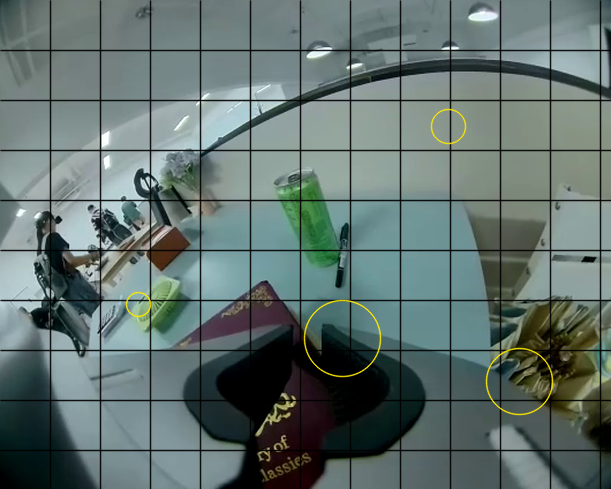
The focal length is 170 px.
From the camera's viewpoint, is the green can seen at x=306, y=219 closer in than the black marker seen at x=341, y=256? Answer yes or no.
yes
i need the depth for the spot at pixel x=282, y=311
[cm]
roughly 12.9 cm
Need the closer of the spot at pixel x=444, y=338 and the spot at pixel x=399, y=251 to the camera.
the spot at pixel x=444, y=338
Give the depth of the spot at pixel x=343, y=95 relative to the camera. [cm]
roughly 27.9 cm
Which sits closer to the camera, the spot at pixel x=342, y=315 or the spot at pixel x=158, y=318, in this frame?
the spot at pixel x=342, y=315
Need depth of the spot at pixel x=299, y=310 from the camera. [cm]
roughly 23.4 cm
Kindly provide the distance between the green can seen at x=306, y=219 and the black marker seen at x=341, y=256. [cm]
roughly 9.1 cm
